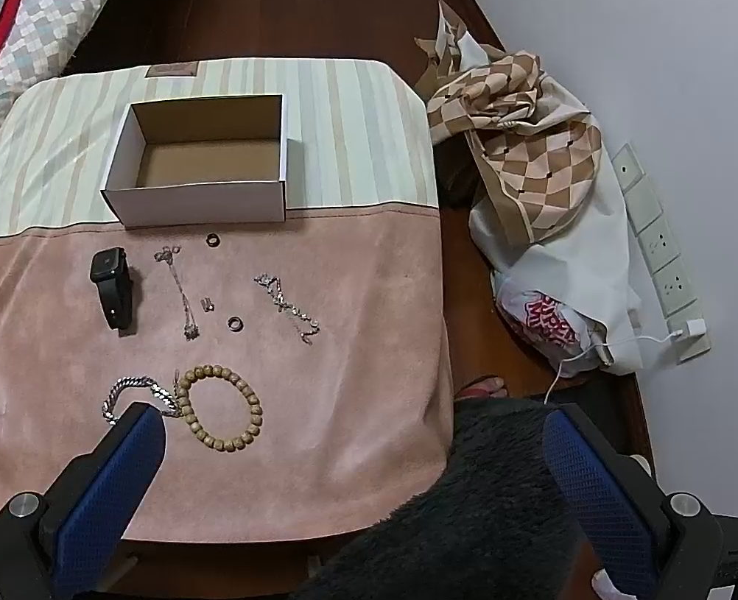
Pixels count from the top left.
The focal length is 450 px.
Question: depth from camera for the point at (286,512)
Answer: Maybe 0.349 m.

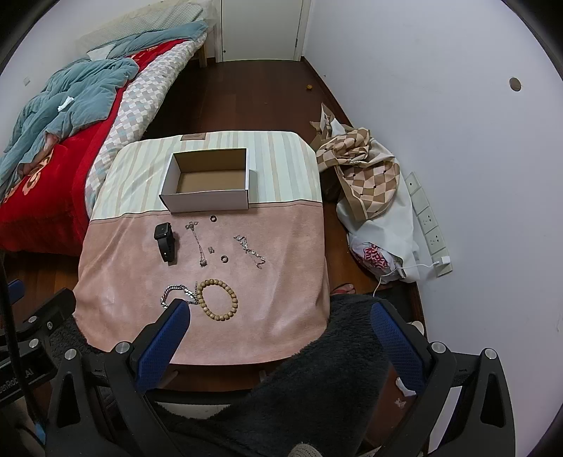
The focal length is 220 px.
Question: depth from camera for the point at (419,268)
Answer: Maybe 0.778 m.

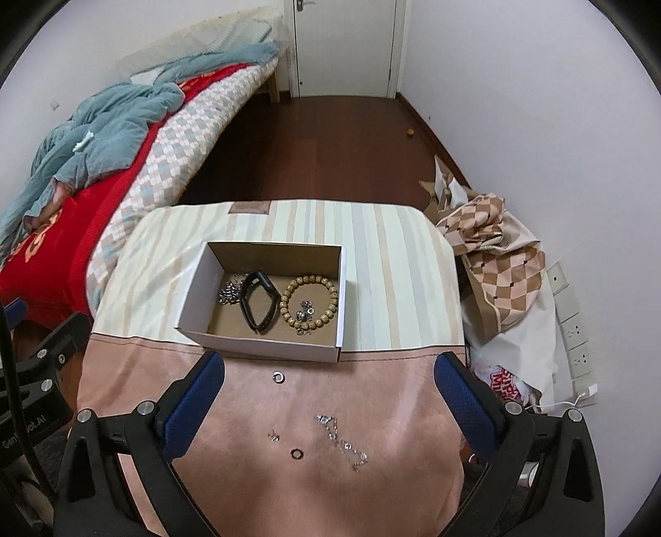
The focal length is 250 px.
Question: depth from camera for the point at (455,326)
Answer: Maybe 0.307 m.

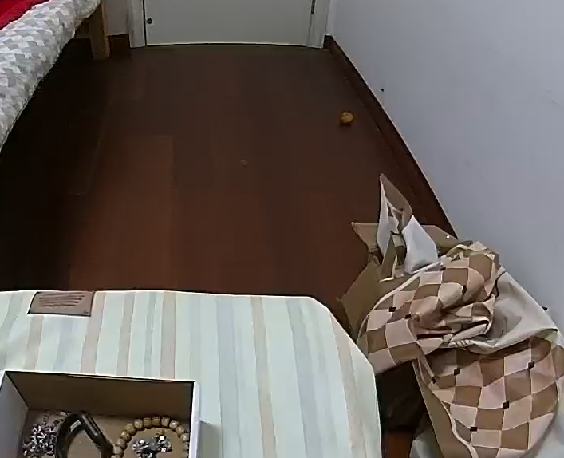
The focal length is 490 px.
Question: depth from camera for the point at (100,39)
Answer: Maybe 2.044 m.

